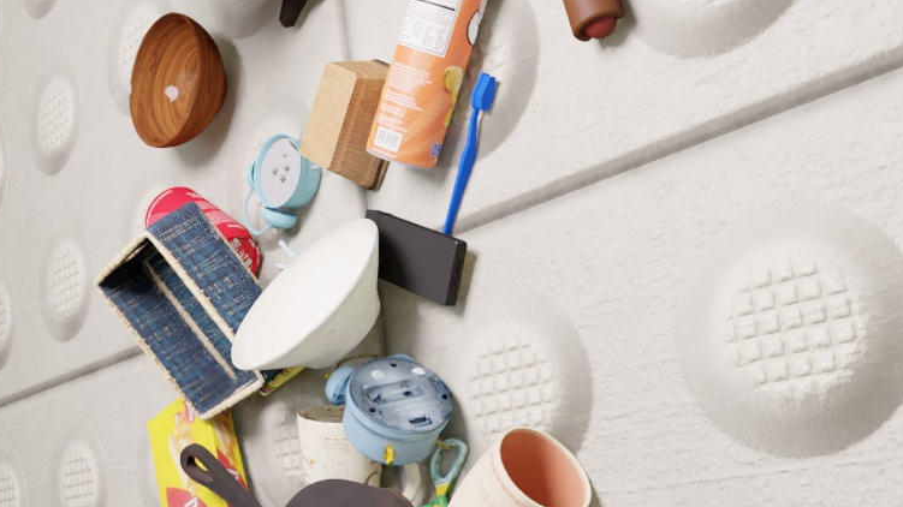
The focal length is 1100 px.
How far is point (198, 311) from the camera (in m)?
1.065
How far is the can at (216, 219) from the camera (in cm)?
118.6
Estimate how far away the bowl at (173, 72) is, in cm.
122.2
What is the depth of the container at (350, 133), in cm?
100.8
